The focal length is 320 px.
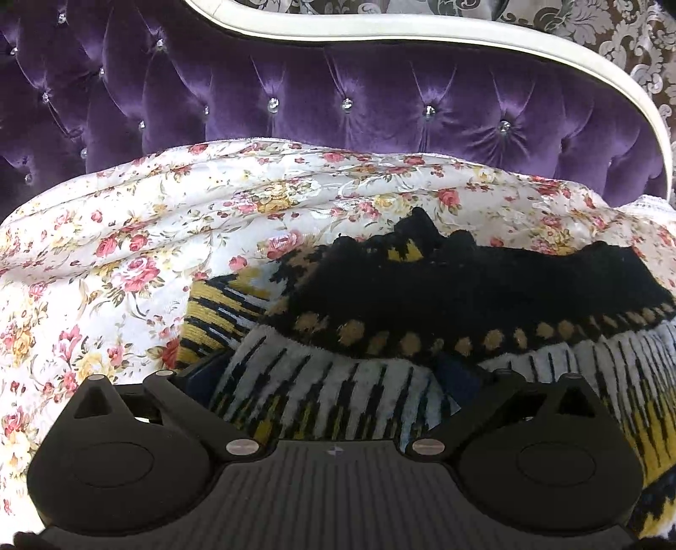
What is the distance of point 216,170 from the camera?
10.10 inches

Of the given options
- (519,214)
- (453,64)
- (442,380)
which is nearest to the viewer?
(442,380)

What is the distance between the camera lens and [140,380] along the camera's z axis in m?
0.128

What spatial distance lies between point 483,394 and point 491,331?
56 mm

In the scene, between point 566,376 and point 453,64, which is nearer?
point 566,376

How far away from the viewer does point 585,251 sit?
19.8cm

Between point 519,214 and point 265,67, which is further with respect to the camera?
point 265,67

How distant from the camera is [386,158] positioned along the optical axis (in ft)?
1.021

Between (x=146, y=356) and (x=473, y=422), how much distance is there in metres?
0.148

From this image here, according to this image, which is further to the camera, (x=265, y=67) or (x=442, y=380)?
(x=265, y=67)

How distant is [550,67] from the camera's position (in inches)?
9.61

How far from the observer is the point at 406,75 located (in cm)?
29.0

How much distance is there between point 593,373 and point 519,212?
0.597 feet

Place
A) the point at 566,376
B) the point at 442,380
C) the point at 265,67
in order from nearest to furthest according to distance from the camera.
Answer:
the point at 566,376
the point at 442,380
the point at 265,67

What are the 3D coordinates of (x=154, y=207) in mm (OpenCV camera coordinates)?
(-152, -64, 232)

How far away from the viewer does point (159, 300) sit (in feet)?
0.528

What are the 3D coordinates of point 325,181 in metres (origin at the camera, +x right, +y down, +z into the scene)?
(-0.007, -0.085, 0.254)

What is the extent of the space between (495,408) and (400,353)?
0.184 ft

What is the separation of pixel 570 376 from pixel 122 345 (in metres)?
0.202

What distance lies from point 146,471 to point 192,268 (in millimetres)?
147

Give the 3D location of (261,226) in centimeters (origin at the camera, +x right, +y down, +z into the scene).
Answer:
(-4.7, -3.7, 19.7)

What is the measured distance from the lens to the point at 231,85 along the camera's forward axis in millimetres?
314

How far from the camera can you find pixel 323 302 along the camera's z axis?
141 mm
